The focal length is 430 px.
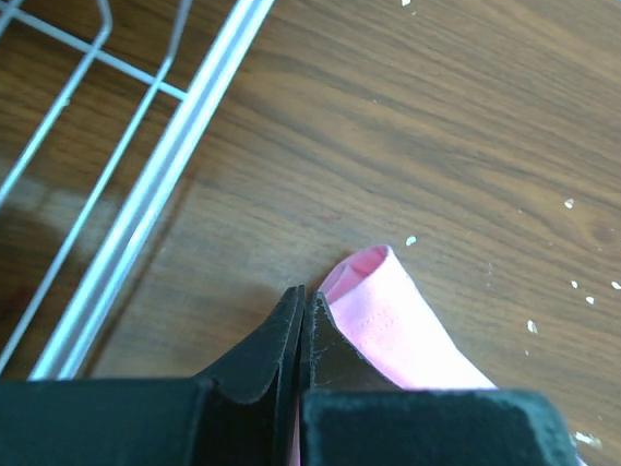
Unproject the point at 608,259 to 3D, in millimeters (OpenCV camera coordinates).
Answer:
(175, 15, 240)

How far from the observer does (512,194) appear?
23.2 centimetres

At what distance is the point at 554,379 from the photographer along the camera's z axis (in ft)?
0.730

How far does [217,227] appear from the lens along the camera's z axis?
0.651ft

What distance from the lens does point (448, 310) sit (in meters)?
0.215

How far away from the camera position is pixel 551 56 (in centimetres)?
25.0

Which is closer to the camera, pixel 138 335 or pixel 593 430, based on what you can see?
pixel 138 335

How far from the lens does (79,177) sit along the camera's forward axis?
189mm

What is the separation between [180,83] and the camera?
20.3 cm

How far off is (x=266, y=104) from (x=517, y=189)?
0.145 metres

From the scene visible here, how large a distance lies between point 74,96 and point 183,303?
0.344 feet

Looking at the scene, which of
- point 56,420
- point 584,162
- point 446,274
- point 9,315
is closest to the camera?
point 56,420

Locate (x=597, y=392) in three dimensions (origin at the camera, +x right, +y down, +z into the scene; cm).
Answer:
(15.9, 8.9, 22.7)

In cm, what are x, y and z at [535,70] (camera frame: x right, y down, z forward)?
(13.5, -9.7, 24.6)

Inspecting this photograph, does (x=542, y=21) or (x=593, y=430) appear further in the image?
(x=542, y=21)

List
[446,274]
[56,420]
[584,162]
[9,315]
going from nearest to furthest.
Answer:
[56,420]
[9,315]
[446,274]
[584,162]

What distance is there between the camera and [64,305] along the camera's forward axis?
0.182 m

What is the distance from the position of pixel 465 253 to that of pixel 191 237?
0.139 metres

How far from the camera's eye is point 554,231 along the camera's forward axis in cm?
23.4

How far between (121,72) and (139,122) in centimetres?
2.5

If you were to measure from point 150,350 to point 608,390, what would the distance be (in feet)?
0.795

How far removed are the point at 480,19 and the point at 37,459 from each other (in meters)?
0.282
